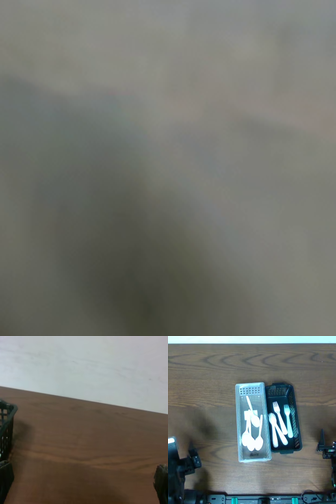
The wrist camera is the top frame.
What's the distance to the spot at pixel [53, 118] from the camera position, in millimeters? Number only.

389

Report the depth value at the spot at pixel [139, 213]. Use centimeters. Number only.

36.5

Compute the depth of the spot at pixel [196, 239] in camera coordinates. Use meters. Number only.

0.363

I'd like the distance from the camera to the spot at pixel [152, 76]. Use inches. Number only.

16.4

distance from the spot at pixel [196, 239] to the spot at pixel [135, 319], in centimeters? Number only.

5.4

